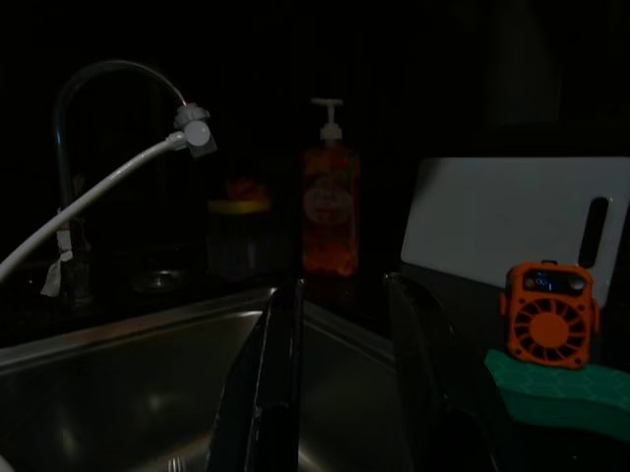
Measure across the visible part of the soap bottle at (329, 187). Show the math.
True size ≈ 27.5 cm
Edge pixels: (329, 273), (331, 99)
Apparent size = √((331 - 329)² + (273 - 99)²) = 174 px
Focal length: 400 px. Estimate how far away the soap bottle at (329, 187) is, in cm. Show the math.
Distance from the camera = focal length × true size / apparent size = 400 × 27.5 / 174 = 63.2 cm
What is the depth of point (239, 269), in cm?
64.7
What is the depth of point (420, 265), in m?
0.702
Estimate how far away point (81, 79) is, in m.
0.439
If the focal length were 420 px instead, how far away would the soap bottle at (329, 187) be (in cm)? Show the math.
Distance from the camera = focal length × true size / apparent size = 420 × 27.5 / 174 = 66.4 cm
